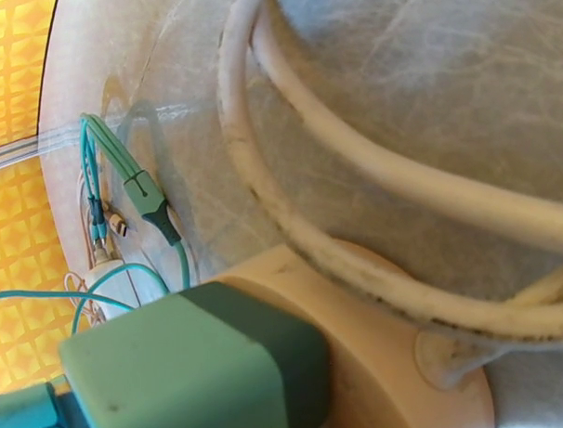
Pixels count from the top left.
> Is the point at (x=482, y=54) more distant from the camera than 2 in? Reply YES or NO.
YES
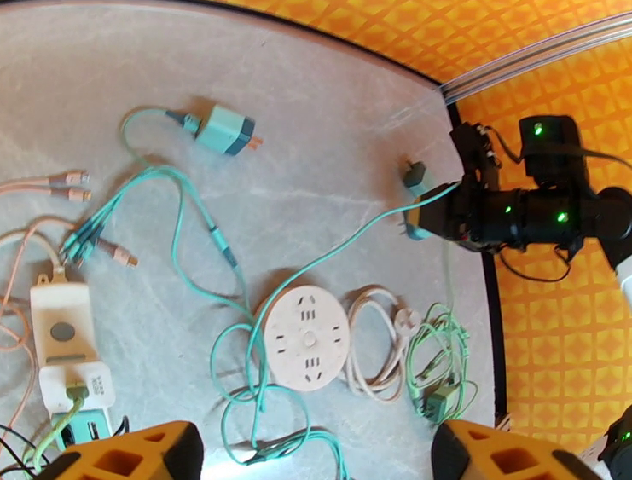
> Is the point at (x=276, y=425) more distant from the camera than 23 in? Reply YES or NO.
NO
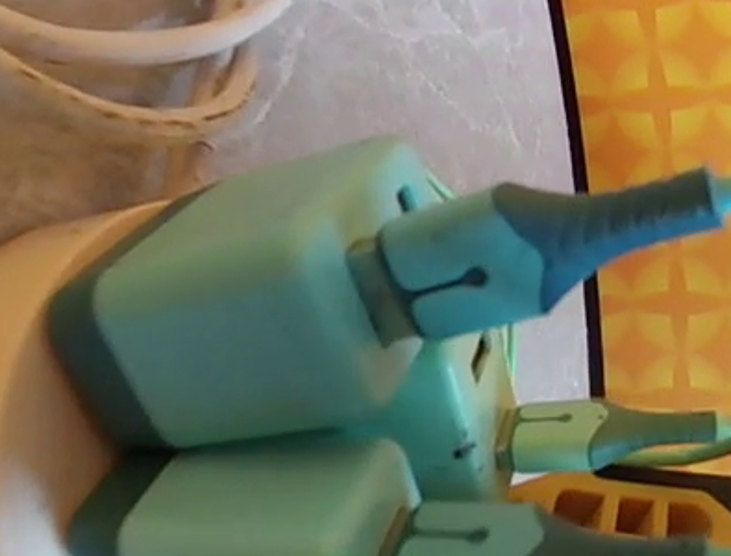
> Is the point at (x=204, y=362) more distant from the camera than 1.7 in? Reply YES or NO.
YES
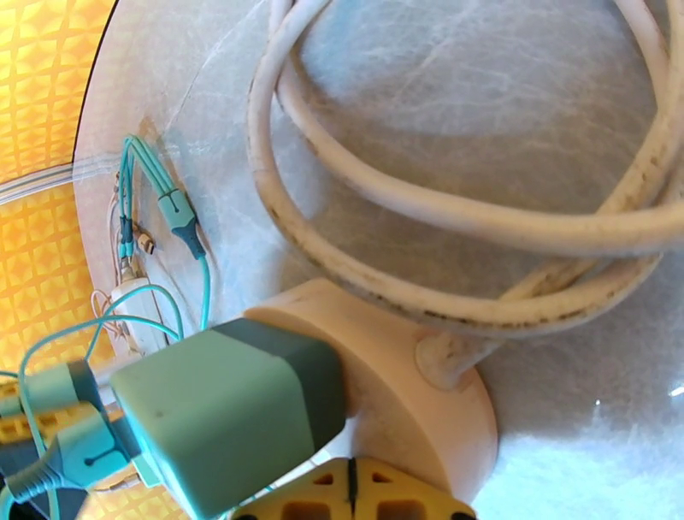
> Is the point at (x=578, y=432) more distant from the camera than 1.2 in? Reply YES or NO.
YES
